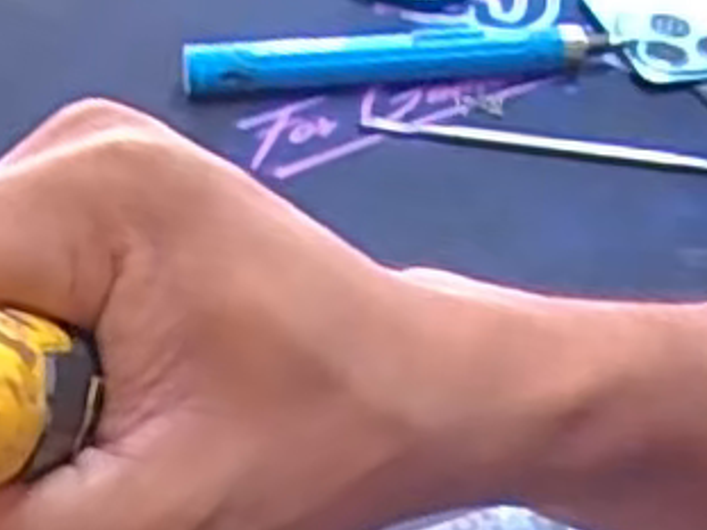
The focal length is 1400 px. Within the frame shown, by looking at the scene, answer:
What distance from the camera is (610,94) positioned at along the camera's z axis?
0.562 metres

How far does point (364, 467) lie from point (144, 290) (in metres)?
0.050

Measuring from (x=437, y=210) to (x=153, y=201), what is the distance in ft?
0.941

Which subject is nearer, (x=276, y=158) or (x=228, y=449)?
(x=228, y=449)

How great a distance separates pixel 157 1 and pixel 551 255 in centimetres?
21.3

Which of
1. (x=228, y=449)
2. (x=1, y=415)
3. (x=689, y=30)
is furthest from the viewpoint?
(x=689, y=30)

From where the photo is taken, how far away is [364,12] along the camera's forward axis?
58.8 cm

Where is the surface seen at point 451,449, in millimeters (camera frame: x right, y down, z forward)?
(18, 33, 256)

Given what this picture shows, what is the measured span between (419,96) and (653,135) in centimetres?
9.2

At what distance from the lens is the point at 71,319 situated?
0.221 meters

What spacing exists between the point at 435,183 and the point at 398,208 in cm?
2.5

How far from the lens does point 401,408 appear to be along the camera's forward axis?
0.795 feet

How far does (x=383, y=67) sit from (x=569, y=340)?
27.8cm

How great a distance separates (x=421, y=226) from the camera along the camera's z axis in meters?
0.495

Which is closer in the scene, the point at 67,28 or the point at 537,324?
the point at 537,324

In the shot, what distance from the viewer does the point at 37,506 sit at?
207mm

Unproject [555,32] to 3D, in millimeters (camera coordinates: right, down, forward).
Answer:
(81, -93, 557)

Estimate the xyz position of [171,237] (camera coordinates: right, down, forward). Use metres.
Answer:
(-0.028, -0.004, 0.221)

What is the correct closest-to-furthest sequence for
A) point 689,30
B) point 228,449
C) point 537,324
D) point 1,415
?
point 1,415 → point 228,449 → point 537,324 → point 689,30

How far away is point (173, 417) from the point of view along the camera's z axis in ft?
0.723

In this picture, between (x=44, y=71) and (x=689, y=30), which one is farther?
(x=689, y=30)

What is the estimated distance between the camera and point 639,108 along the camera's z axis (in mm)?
549

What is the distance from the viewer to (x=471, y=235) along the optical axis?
49.4cm
